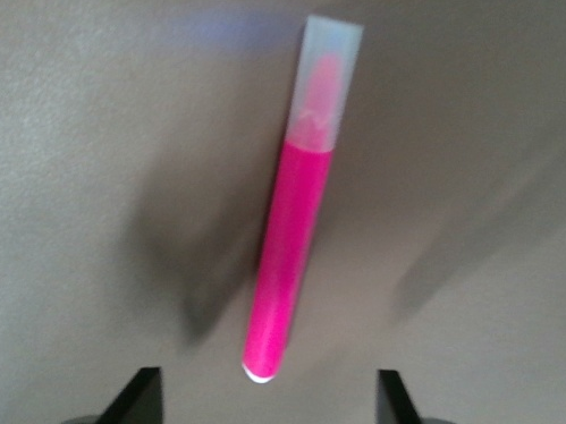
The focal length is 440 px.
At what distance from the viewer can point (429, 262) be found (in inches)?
6.67

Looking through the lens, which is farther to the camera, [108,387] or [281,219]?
[108,387]

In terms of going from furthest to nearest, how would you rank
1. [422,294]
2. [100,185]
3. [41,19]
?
1. [422,294]
2. [100,185]
3. [41,19]

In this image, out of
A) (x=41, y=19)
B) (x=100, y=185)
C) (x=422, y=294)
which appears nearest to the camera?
(x=41, y=19)

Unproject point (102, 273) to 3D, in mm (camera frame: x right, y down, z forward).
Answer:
(-64, 22, 157)

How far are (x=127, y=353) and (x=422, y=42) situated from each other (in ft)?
0.509

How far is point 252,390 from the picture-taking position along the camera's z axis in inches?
7.52

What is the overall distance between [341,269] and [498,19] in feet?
0.320

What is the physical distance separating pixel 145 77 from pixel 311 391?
0.480ft

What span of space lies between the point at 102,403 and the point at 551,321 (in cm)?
20.1

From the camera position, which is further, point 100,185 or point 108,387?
point 108,387

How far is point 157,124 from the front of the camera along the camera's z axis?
0.445 feet

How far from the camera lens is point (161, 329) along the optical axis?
0.560 feet

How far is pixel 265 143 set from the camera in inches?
5.59

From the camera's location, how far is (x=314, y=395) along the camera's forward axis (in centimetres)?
19.6

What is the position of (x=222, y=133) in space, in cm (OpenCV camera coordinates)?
(-1.9, -2.4, 13.9)

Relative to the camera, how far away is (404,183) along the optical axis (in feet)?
0.501

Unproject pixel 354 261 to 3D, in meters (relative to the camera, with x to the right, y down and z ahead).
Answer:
(0.027, 0.019, 0.165)

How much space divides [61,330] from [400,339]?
0.136 metres

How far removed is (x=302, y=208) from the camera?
0.141 m

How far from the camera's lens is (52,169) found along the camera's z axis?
139mm

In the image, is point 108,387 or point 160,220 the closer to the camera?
point 160,220

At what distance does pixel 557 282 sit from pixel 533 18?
11.0 cm
